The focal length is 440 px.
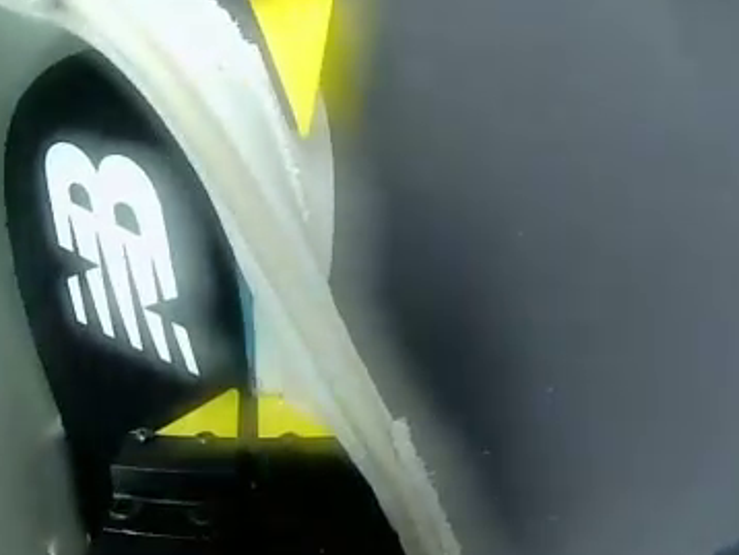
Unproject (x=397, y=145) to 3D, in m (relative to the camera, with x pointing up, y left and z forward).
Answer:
(0.037, -0.009, 0.119)

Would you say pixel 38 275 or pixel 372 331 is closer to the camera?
pixel 38 275

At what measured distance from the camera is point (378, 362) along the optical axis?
5.10 inches

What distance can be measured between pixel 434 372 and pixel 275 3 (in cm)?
10.7

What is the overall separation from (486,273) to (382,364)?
4.0 centimetres

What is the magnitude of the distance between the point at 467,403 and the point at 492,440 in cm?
1.8

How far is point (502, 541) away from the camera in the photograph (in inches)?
5.52

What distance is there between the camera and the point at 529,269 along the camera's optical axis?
0.125 m

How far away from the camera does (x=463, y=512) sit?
5.44 inches

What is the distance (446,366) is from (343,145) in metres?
0.071

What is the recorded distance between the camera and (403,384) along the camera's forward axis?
13.1 cm

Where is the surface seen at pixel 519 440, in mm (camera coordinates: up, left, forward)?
(-54, -52, 134)

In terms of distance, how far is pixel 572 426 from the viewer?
0.435ft

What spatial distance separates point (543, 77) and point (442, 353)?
8.8 cm

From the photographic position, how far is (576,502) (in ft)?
0.451

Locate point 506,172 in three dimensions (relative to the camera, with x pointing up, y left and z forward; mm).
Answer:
(29, -41, 121)

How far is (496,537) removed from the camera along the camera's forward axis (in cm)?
14.0

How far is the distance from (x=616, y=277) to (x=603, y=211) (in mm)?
21

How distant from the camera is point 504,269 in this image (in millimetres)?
125

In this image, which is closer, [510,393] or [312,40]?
[312,40]

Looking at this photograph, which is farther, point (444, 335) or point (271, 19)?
point (444, 335)
